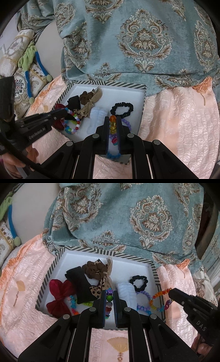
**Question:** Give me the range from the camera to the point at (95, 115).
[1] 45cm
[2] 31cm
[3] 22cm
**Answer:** [3]

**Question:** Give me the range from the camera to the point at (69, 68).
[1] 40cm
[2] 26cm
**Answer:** [1]

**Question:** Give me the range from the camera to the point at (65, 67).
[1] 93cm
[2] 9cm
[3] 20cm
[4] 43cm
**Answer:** [4]

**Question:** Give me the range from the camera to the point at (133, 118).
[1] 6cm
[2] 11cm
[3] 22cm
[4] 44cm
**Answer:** [3]

